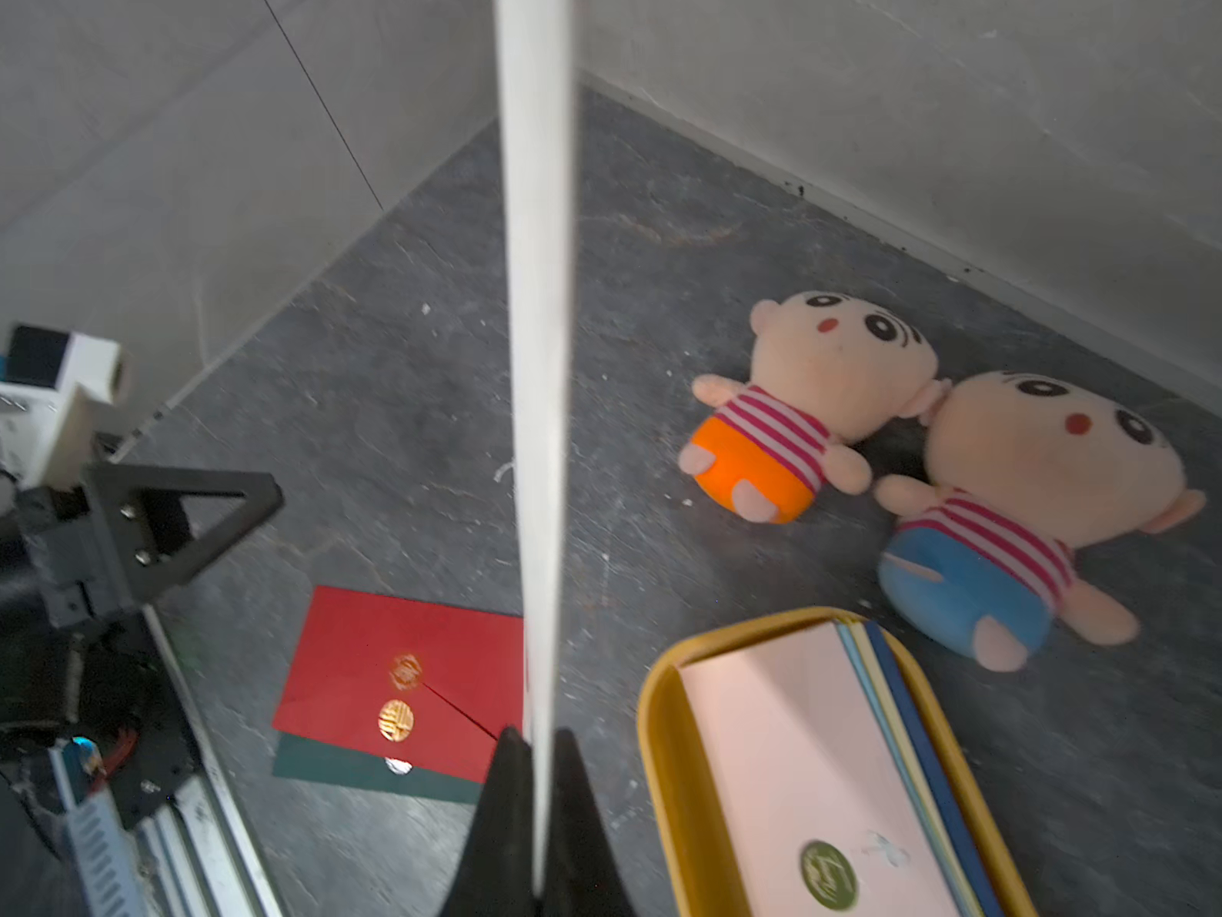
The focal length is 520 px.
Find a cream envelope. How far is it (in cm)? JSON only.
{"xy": [826, 828], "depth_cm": 28.1}
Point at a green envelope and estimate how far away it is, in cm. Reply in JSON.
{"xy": [312, 761], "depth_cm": 40.5}
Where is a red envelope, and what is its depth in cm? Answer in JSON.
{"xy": [384, 649], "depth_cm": 42.4}
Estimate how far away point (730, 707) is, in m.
0.320
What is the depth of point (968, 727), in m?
0.328
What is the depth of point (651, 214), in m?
0.533
